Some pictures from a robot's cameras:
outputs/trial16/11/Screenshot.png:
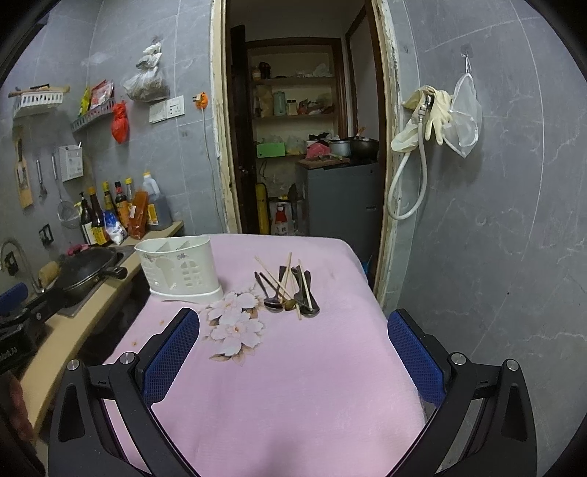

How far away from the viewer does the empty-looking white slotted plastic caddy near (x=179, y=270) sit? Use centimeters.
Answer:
Close to 40.0 centimetres.
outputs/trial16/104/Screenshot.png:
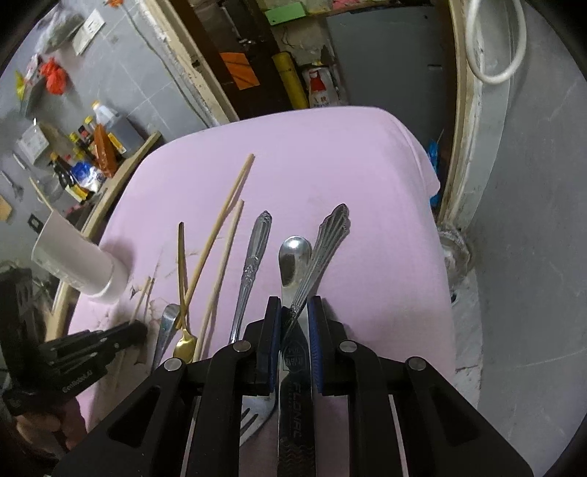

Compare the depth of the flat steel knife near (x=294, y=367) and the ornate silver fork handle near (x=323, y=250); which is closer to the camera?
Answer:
The flat steel knife, by the look of it.
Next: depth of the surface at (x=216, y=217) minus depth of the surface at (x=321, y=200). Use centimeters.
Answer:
Around 3.4 centimetres, I think.
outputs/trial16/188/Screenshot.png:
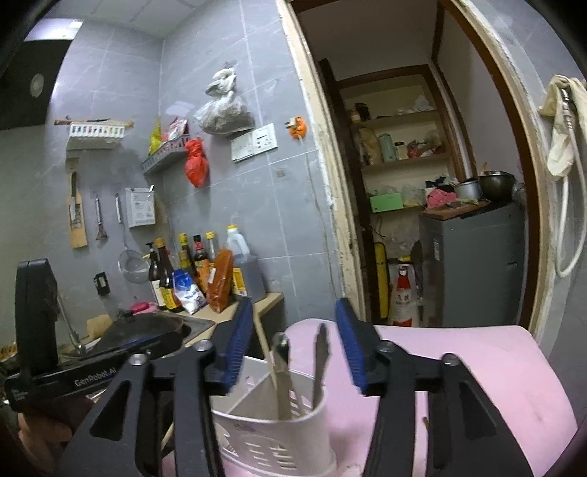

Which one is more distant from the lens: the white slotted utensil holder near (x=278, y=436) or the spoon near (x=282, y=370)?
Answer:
The spoon sits farther back.
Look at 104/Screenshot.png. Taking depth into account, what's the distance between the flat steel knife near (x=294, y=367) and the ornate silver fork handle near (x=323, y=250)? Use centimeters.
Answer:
Looks like 7.6 centimetres.
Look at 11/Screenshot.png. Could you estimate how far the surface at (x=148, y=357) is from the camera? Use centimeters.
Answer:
Estimated at 6.2 centimetres.
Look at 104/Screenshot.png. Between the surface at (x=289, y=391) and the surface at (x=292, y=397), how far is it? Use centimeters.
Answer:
Somewhere around 0.4 centimetres.
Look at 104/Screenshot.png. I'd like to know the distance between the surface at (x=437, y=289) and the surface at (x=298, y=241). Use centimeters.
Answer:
That's roughly 9.9 centimetres.
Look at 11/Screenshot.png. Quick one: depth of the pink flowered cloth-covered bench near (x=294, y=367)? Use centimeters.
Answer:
I'd estimate 29.2 centimetres.
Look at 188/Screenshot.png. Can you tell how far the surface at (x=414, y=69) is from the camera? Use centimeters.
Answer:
Approximately 126.0 centimetres.
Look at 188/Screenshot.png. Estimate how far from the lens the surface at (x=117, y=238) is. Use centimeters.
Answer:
Estimated at 70.0 centimetres.
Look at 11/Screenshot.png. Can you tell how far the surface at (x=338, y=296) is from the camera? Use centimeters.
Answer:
Somewhere near 43.1 centimetres.
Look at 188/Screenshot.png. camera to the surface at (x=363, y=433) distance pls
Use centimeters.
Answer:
Somewhere near 17.9 centimetres.
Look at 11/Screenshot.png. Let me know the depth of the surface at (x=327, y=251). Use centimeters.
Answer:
The depth is 60.7 centimetres.
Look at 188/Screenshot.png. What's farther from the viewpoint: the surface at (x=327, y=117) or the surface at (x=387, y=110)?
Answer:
It's the surface at (x=387, y=110).
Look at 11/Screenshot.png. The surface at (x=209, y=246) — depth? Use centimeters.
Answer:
The surface at (x=209, y=246) sits about 41.1 centimetres away.
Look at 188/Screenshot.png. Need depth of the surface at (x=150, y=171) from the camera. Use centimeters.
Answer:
It's roughly 81.5 centimetres from the lens.
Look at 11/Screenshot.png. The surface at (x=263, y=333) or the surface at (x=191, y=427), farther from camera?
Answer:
The surface at (x=263, y=333) sits farther back.
